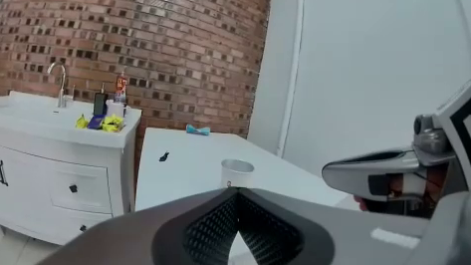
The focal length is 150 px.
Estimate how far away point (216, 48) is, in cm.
104.3
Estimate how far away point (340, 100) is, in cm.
65.6
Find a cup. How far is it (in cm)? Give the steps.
Position in the image: (235, 171)
Edges: (221, 173), (252, 173)
Apparent span = 252 - 221 = 31 px
Actual span: about 6.4 cm
Depth = focal length * actual span / apparent span = 150 * 6.4 / 31 = 31.0 cm
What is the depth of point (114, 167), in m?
0.449
